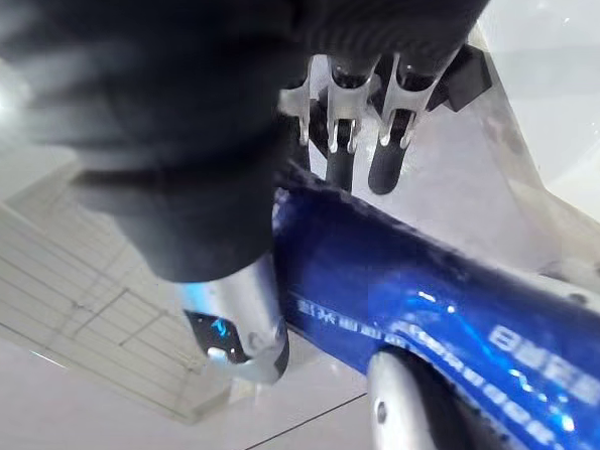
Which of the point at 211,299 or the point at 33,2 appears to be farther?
the point at 211,299

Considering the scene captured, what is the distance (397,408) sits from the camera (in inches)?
2.59

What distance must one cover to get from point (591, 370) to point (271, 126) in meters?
0.08

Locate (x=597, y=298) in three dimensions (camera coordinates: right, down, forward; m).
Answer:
(0.069, 0.017, 0.070)

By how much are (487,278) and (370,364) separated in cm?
3.7

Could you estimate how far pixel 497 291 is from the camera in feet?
0.24

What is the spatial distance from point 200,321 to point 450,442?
63 mm

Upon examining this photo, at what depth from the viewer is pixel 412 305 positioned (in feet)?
0.25

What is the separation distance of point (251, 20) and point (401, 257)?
0.06 meters

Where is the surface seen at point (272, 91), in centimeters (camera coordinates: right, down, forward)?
(-0.5, -2.5, 5.7)

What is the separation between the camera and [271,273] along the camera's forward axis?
84mm

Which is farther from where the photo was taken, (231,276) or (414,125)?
(414,125)

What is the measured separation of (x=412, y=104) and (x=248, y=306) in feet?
0.35

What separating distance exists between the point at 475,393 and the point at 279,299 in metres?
0.05

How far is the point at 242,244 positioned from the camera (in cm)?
7.0

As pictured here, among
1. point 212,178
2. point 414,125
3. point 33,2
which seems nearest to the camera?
point 33,2

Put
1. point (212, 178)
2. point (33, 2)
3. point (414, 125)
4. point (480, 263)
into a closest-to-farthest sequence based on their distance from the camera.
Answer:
point (33, 2) → point (212, 178) → point (480, 263) → point (414, 125)

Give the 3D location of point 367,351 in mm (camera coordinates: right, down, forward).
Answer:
(18, 34, 82)

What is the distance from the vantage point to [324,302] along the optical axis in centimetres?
8.7

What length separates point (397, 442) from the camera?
63mm

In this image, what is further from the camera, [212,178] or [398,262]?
[398,262]

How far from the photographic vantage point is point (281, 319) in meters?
0.09

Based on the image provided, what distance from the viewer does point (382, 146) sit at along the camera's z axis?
0.16 meters
